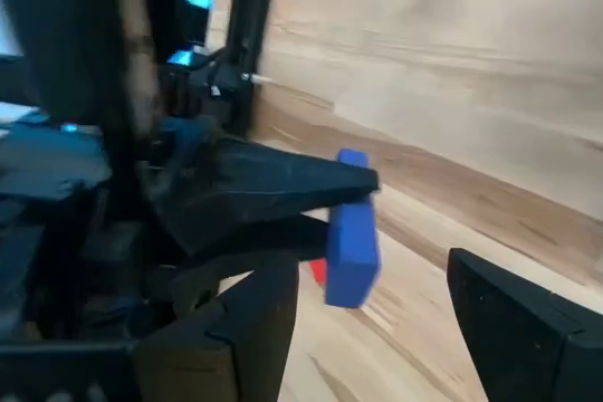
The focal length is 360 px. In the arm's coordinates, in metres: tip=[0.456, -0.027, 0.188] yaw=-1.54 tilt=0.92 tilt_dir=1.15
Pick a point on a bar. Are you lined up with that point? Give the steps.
Bar: at (353, 241)
Going straight down, the gripper lands at: (582, 230)
Offset right in the image: about -0.017 m
Offset up in the image: about 0.006 m (measured in the arm's xy plane; from this camera angle, the point appears below the landing spot)
Image right, in the arm's axes = (cos(yaw), sin(yaw)) = (cos(-1.54), sin(-1.54)) = (0.031, -1.000)
Image up, in the arm's axes = (-sin(yaw), cos(yaw)) = (1.000, 0.031)
Move = offset right * image right + offset up * image up = -0.017 * (0.031, -1.000) + 0.006 * (1.000, 0.031) = (0.005, 0.017) m
Target = tip + move = (0.456, -0.027) + (0.005, 0.017) = (0.461, -0.010) m
Distance to move = sqrt(0.005^2 + 0.017^2) = 0.018 m
Lined up (within 0.02 m)? 0.018 < 0.02, so yes
